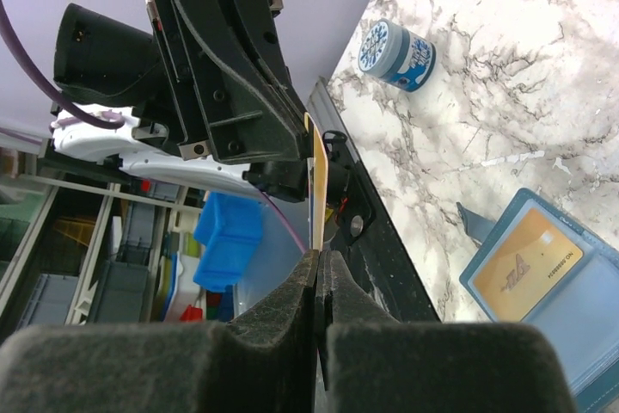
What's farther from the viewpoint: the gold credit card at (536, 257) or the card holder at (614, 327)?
The gold credit card

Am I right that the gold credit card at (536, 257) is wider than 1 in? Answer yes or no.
Yes

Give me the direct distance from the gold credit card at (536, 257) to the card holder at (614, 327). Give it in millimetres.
Around 77 mm

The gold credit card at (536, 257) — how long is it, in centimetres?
Around 8.4 cm

